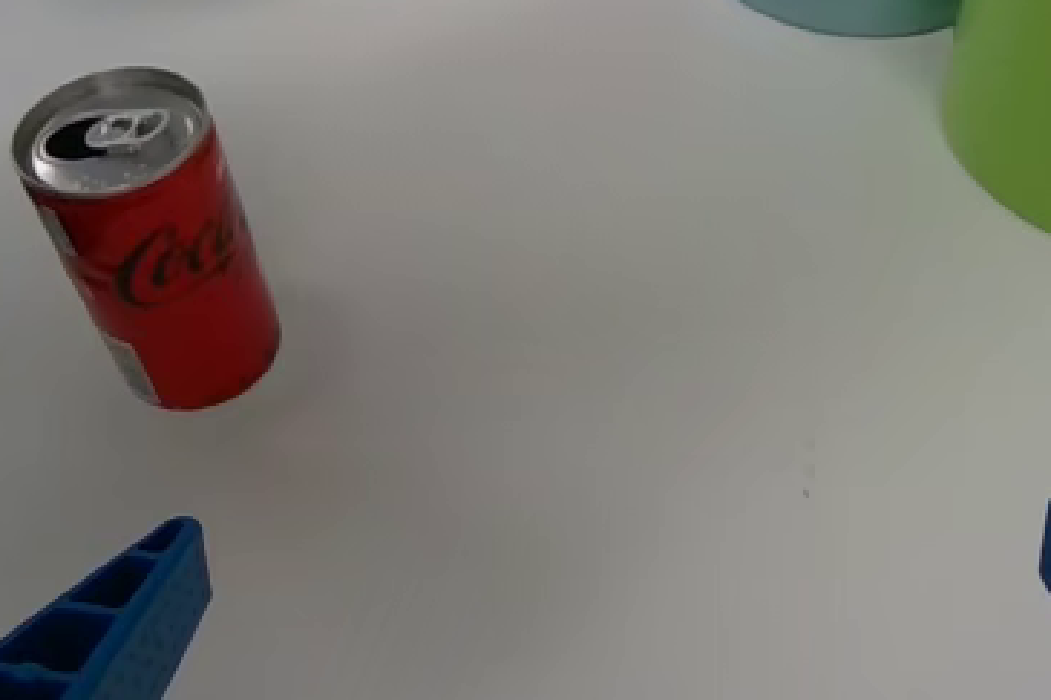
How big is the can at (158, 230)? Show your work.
Physical size: about 10.8 cm
Endpoints: (82, 77), (237, 389)
Apparent size = sqrt((237 - 82)^2 + (389 - 77)^2) = 348 px
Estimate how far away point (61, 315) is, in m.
0.39
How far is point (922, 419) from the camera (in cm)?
36.5
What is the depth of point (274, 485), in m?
0.34
